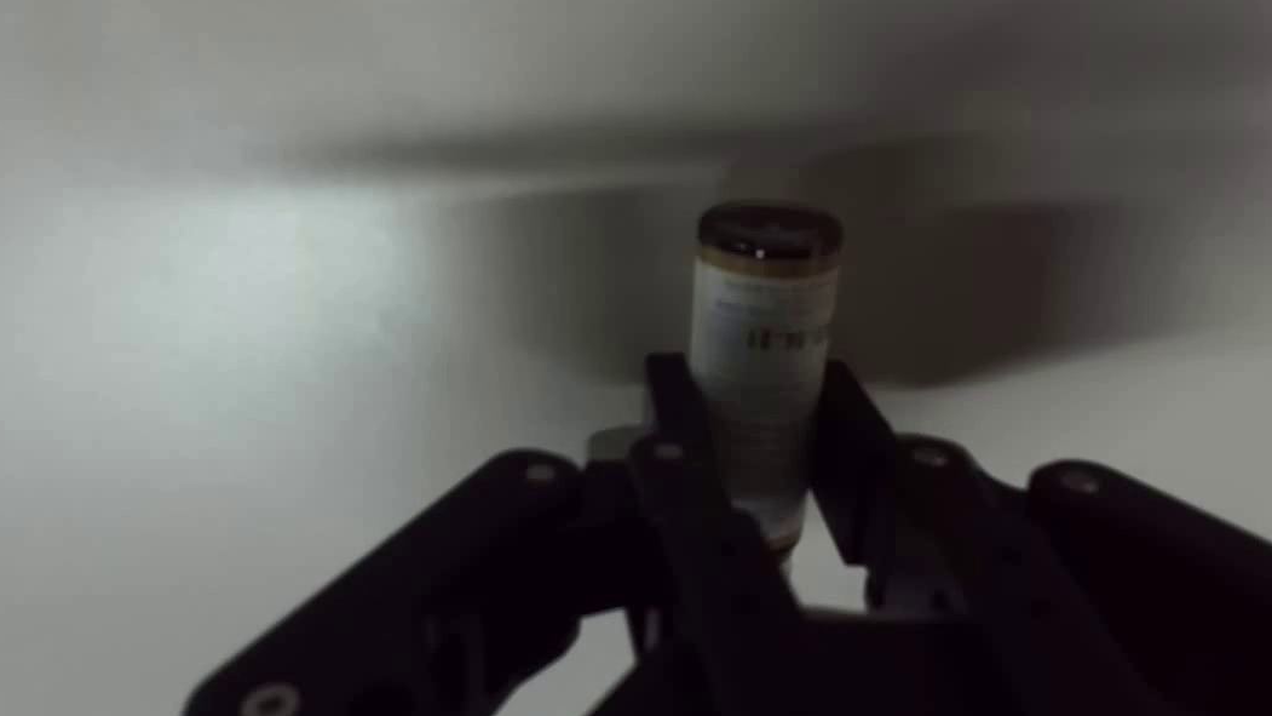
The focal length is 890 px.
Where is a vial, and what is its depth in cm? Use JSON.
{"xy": [771, 242], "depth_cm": 14.1}
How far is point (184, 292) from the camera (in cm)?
17.0
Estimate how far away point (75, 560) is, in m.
0.19
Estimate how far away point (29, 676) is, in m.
0.20
